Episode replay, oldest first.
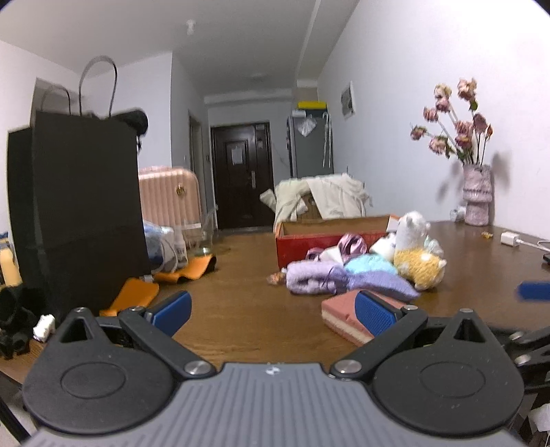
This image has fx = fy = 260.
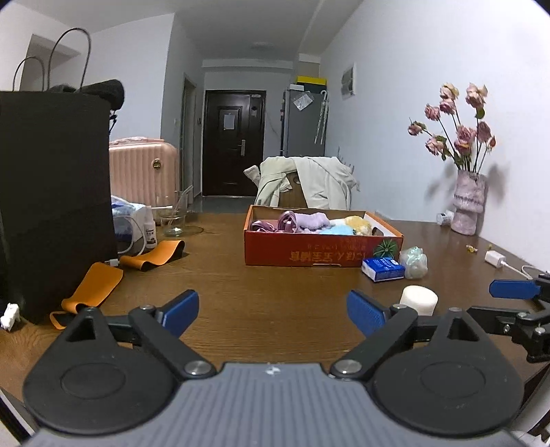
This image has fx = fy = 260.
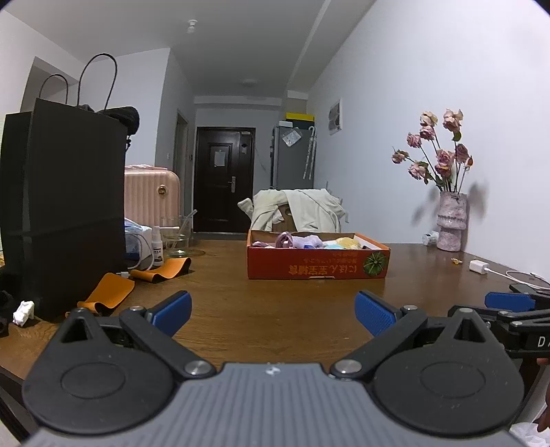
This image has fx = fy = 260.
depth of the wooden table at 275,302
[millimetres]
Around 427 millimeters.

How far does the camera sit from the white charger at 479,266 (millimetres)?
Around 563 millimeters.

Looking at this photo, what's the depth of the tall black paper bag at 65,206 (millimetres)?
Around 297 millimeters.

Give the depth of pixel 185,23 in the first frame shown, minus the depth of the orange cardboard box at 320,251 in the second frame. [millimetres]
1435 millimeters.

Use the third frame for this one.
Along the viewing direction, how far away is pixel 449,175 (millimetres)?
Around 795 millimeters.

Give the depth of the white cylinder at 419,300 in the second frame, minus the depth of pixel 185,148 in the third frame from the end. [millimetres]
-2941 millimeters.

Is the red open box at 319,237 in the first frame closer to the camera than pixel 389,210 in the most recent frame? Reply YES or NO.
YES.

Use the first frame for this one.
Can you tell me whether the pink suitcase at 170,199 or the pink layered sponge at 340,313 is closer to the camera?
The pink layered sponge.

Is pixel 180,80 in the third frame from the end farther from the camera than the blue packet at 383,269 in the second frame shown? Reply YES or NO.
YES.

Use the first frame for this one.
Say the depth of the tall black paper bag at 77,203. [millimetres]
Around 300 millimeters.

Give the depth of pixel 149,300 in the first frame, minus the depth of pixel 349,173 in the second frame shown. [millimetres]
-962 millimeters.

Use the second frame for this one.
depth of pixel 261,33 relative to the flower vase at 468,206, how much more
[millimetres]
Around 2108 millimeters.

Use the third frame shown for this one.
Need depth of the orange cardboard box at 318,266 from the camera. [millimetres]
Around 539 millimeters.

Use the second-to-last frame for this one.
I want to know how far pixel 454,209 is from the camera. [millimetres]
Around 945 millimeters.

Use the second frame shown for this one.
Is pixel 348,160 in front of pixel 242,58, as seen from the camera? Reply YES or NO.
YES.

